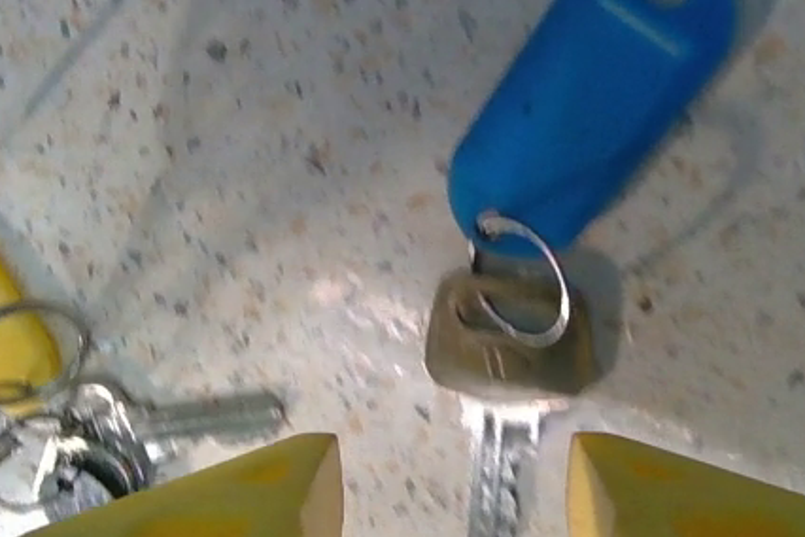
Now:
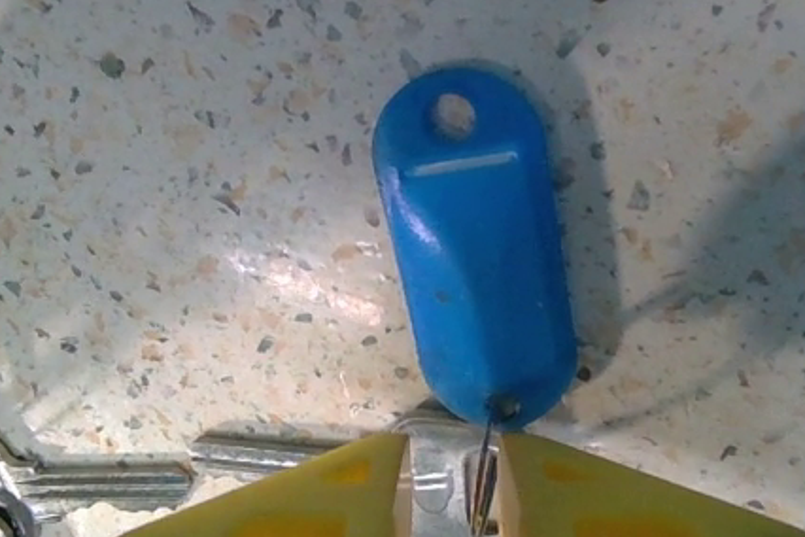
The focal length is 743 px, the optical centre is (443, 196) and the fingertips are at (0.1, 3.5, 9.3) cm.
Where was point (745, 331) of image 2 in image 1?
[800, 252]
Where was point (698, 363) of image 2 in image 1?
[756, 287]
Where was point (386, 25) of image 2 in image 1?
out of view
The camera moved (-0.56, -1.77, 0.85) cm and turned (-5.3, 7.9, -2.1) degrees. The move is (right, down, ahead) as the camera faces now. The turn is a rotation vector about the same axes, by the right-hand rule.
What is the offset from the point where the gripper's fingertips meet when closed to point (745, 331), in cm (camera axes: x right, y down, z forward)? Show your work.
In image 1: (800, 252)
Lens distortion: small
With the camera's turn undone = (800, 252) rotated by (5.3, -7.9, 2.1) degrees = (679, 192)
Parallax in y = 192 - 331 = -139 px
Pixels from centre = 192 - 196 = -4 px
Depth = (focal length * move down - pixels from centre * move ahead) / parallax = (743 * (-1.77) - (-4) * 0.85) / (-139) = (-1315.11 - (-3.4)) / (-139) = -1311.71 / (-139) = 9.4 cm
Right of the camera = (x - centre x) * depth / focal length = (745 - 443) * 9.4 / 743 = 3.8 cm
Down from the camera = (y - centre y) * depth / focal length = (331 - 196) * 9.4 / 743 = 1.7 cm
Offset = (right, down, depth) - fingertips = (3.8, 1.7, 9.4) - (0.1, 3.5, 9.3) = (3.7, -1.8, 0.1) cm
Is that point where the fingertips would close? maybe
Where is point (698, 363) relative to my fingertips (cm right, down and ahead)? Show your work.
In image 1: (756, 287)
Lens distortion: small
With the camera's turn undone = (756, 287) rotated by (5.3, -7.9, 2.1) degrees = (637, 224)
Parallax in y = 224 - 363 = -139 px
Pixels from centre = 224 - 196 = 28 px
Depth = (focal length * move down - pixels from centre * move ahead) / parallax = (743 * (-1.77) - 28 * 0.85) / (-139) = (-1315.11 - 23.8) / (-139) = -1338.91 / (-139) = 9.6 cm
Right of the camera = (x - centre x) * depth / focal length = (698 - 443) * 9.6 / 743 = 3.3 cm
Down from the camera = (y - centre y) * depth / focal length = (363 - 196) * 9.6 / 743 = 2.2 cm
Offset = (right, down, depth) - fingertips = (3.3, 2.2, 9.6) - (0.1, 3.5, 9.3) = (3.2, -1.3, 0.3) cm
Is that point where the fingertips would close? maybe
